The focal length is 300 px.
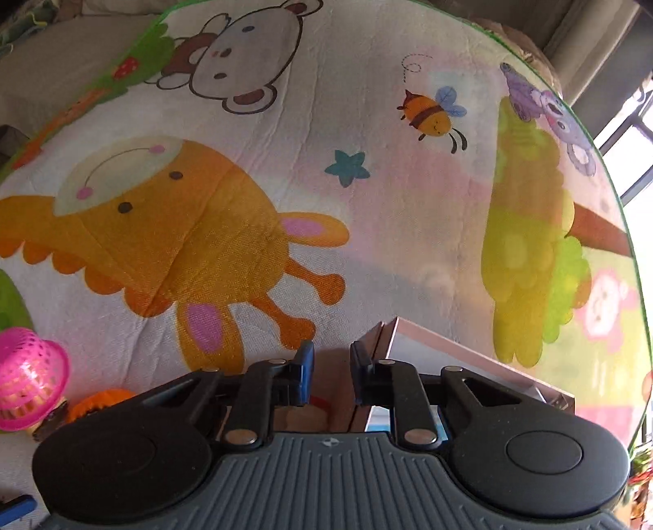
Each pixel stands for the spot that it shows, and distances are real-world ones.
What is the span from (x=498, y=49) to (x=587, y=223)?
26.2cm

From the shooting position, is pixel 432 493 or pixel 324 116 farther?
pixel 324 116

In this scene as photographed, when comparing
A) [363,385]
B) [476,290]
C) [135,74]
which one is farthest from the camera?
[135,74]

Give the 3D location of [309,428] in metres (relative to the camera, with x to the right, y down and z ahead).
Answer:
(-0.014, 0.101, 0.182)

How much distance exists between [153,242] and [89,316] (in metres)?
0.078

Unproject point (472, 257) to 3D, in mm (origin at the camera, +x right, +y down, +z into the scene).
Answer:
(142, -18, 283)

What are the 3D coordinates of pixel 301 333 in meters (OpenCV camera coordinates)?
(-0.021, 0.042, 0.219)

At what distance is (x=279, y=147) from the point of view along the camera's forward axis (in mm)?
316

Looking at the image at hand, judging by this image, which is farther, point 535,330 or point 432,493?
point 535,330

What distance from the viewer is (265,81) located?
328mm

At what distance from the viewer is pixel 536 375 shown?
25.4 centimetres

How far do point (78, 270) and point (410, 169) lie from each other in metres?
0.315

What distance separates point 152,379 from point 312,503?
0.570ft

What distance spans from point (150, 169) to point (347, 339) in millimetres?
244

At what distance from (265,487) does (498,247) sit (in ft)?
0.995

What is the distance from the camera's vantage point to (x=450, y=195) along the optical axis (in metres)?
0.281

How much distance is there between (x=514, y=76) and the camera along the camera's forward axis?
26.5 centimetres

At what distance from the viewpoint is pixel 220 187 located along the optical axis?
26.4 cm

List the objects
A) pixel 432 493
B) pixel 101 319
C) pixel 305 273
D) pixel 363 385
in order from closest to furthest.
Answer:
pixel 432 493, pixel 363 385, pixel 101 319, pixel 305 273

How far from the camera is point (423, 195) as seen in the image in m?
0.289

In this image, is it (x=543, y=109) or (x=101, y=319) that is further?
(x=543, y=109)

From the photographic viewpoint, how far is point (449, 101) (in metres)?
0.265

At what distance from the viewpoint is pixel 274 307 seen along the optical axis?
0.222 meters
